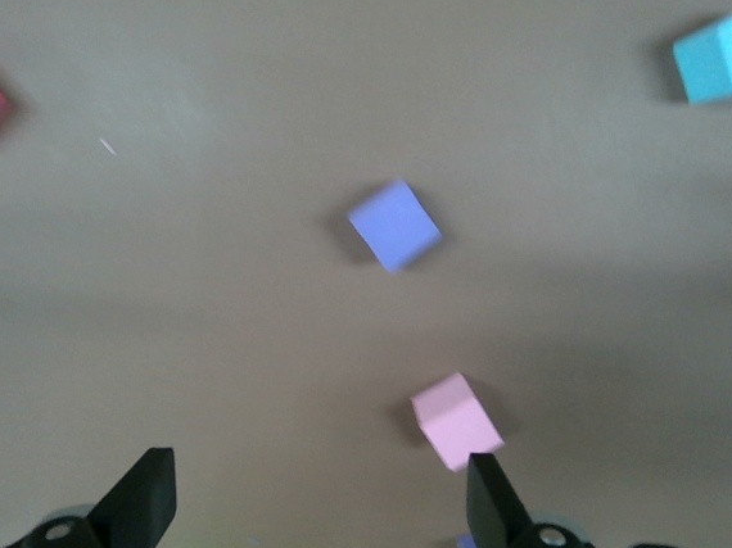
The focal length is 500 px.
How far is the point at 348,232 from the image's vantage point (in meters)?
0.509

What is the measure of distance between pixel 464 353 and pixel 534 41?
1.049 feet

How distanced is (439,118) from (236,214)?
0.730 ft

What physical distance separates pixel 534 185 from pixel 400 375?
0.243 meters

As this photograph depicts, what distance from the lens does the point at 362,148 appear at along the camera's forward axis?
19.46 inches

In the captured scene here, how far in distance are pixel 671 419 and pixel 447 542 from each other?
29.7 centimetres

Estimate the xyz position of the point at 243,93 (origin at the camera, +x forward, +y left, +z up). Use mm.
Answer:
(479, 118, 174)

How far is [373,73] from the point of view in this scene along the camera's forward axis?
482mm

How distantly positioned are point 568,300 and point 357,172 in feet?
0.861

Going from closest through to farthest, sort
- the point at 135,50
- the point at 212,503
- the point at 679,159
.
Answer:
the point at 135,50 → the point at 679,159 → the point at 212,503

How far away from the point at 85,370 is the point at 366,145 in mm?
381

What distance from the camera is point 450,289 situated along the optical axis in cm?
52.7

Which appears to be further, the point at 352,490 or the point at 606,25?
the point at 352,490

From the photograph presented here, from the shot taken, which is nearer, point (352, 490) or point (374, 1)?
point (374, 1)

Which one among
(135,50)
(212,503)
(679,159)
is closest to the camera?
(135,50)

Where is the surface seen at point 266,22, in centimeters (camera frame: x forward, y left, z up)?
(46.9, 9.3, 23.6)

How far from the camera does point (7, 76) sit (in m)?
0.464

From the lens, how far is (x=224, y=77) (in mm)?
475

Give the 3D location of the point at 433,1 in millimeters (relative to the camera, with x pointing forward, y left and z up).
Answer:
(474, -63, 256)

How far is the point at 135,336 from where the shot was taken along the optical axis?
519mm

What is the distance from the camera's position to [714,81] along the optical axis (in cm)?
44.8

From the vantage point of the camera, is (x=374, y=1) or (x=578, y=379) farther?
(x=578, y=379)

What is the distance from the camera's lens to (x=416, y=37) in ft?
1.570
